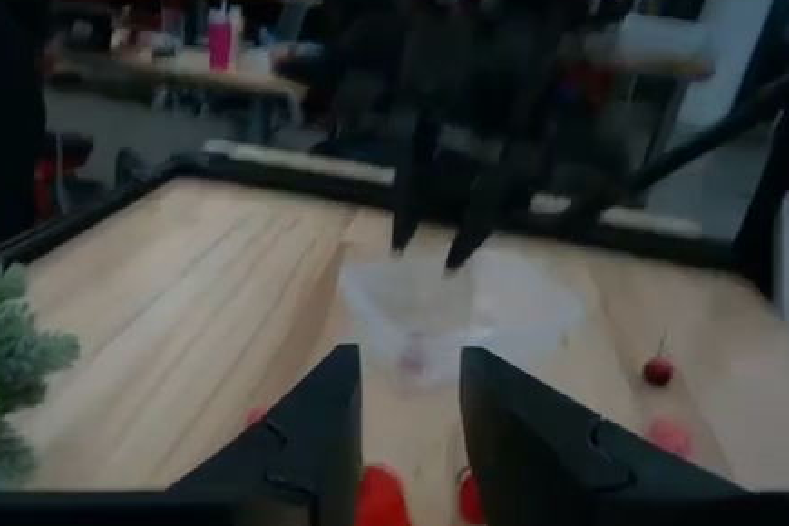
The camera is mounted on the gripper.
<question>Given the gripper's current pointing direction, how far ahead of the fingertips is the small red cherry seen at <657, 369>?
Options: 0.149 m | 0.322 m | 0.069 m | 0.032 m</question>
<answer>0.322 m</answer>
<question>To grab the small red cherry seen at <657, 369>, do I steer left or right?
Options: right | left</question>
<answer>right</answer>
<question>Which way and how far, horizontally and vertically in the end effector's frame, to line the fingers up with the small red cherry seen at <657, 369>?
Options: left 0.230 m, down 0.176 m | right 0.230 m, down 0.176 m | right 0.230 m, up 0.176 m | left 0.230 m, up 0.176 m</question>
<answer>right 0.230 m, down 0.176 m</answer>
